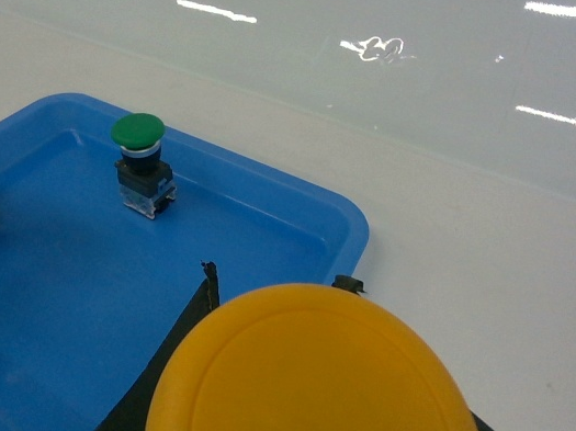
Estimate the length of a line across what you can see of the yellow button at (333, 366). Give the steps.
Actual size ≈ 4.4 cm
Edge pixels: (166, 366), (443, 366)
Size in the image = 443 - 166 = 277 px
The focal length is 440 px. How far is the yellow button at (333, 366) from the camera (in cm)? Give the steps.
Distance from the camera = focal length × actual size / size in the image = 440 × 4.4 / 277 = 7.0 cm
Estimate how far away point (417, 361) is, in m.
0.07
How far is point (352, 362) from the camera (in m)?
0.07
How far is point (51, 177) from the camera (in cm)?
38.5
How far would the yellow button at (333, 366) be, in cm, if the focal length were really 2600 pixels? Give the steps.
Distance from the camera = focal length × actual size / size in the image = 2600 × 4.4 / 277 = 41.3 cm
